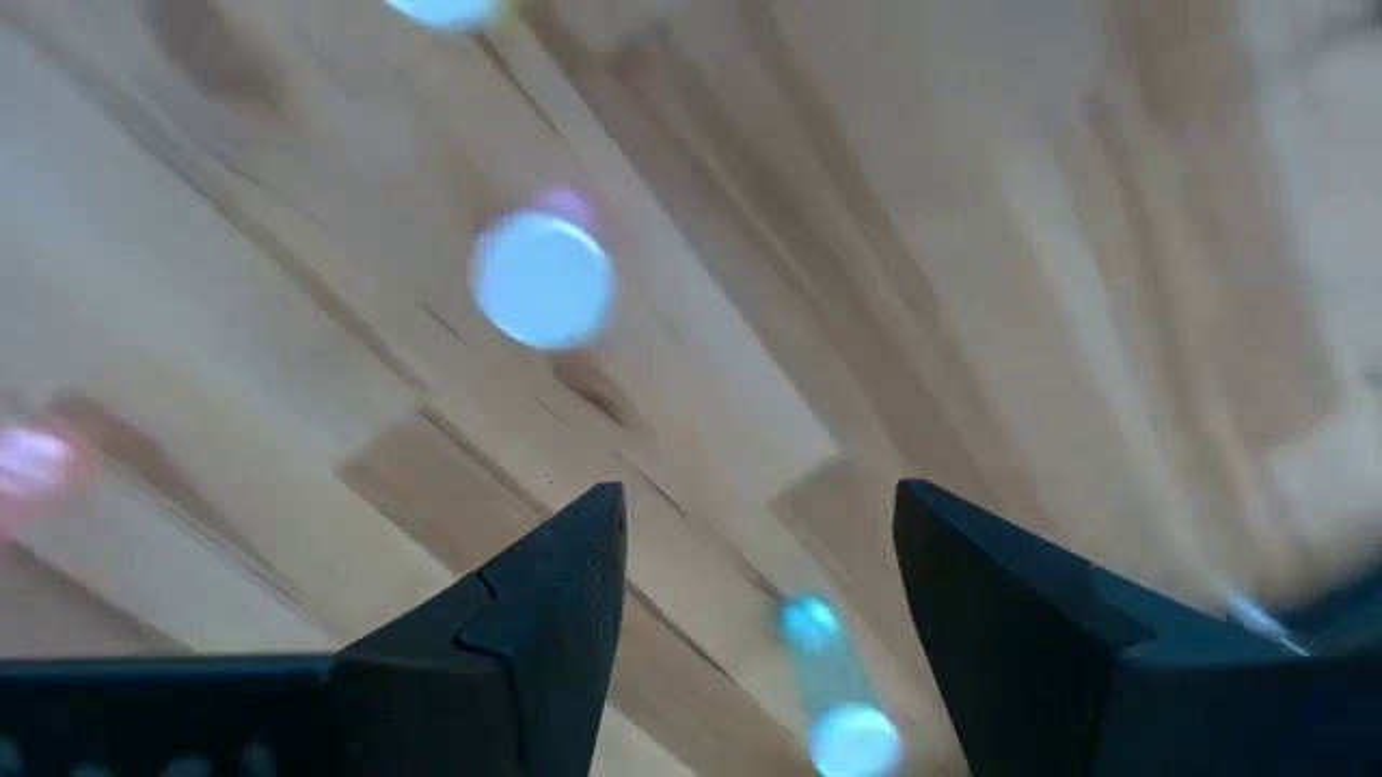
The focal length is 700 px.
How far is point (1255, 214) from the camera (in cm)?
22.9
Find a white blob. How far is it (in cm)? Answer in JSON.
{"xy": [540, 268], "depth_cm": 14.2}
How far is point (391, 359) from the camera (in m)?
0.20
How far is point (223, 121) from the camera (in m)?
0.17
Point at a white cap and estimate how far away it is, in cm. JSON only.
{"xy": [856, 741], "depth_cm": 21.5}
